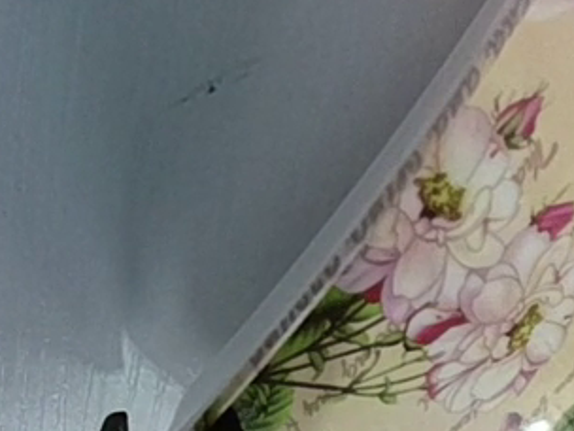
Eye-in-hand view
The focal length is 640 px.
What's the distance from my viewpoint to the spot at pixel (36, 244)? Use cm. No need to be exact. The depth is 9 cm.
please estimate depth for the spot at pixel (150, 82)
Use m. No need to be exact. It's roughly 0.09 m from the lens.
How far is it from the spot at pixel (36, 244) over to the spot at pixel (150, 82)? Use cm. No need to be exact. Looks like 3 cm.
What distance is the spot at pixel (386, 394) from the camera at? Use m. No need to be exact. 0.12 m or so.
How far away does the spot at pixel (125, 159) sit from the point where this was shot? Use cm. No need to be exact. 9 cm from the camera.
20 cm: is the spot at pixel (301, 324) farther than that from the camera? no
